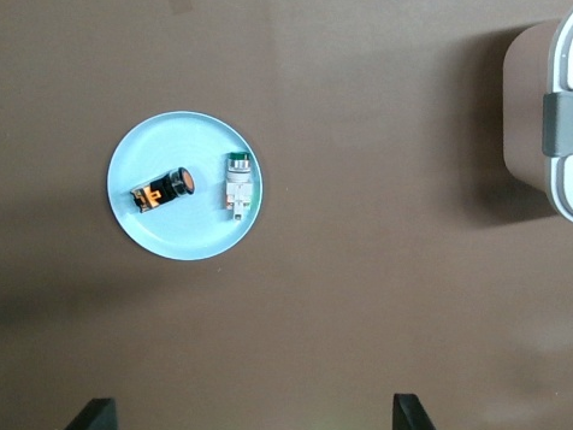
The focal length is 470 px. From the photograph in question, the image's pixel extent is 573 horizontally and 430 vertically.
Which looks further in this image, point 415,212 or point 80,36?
point 415,212

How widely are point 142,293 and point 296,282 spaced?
206mm

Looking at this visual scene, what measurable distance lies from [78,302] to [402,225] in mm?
442

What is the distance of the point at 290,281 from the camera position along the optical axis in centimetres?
63.7

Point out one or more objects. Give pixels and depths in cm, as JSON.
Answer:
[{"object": "white-and-green component", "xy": [238, 184], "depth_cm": 55.9}, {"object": "orange switch", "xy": [161, 190], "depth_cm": 54.8}, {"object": "light blue plate", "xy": [182, 237], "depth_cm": 59.7}]

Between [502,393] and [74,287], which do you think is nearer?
[74,287]

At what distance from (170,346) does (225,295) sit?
10.7cm

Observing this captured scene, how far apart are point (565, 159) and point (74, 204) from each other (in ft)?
1.83

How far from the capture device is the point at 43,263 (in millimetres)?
586

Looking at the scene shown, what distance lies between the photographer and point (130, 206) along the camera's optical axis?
576 millimetres

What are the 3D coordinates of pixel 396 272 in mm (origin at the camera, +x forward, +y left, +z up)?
(654, -155, -82)

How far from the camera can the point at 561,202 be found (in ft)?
1.62

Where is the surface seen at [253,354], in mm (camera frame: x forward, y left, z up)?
(660, 47, -199)

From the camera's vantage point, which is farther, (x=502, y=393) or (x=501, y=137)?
(x=502, y=393)

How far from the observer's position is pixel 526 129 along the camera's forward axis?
531 mm

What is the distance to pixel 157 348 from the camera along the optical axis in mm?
638

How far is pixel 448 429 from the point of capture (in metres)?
0.74

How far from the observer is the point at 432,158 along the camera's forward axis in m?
0.61
